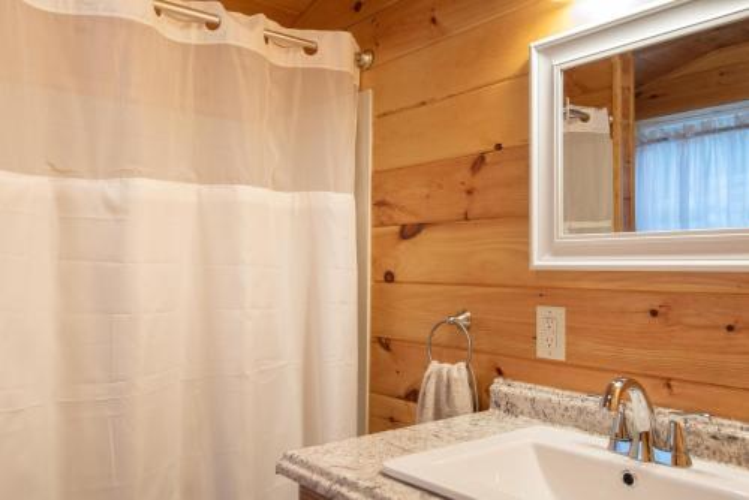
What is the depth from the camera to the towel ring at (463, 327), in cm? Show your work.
Edge pixels: (466, 310), (466, 363)
True size parallel to the image plane ≈ 13.3 cm
Size in pixels = 363 - 310 = 53 px
Focal length ≈ 610 px
Distance = focal length × true size / size in pixels = 610 × 13.3 / 53 = 153.1 cm
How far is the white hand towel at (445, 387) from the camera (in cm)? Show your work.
Edge pixels: (435, 360), (435, 420)
True size parallel to the image plane ≈ 14.7 cm
Size in pixels = 420 - 360 = 60 px
Distance = focal length × true size / size in pixels = 610 × 14.7 / 60 = 149.4 cm
